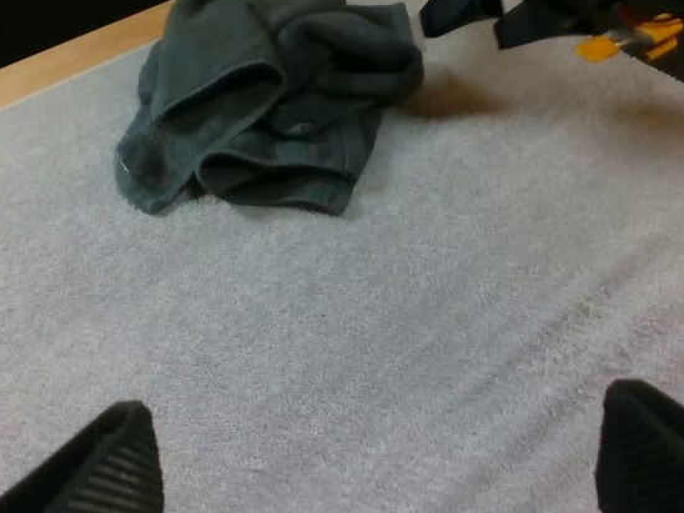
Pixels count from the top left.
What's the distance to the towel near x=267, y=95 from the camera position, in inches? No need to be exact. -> 22in
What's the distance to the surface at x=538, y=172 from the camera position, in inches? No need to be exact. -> 23in
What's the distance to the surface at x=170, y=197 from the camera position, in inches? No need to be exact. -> 21in
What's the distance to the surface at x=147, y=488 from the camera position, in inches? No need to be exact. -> 4in
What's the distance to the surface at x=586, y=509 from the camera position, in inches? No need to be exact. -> 16in
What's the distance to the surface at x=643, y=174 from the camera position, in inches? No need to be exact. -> 23in
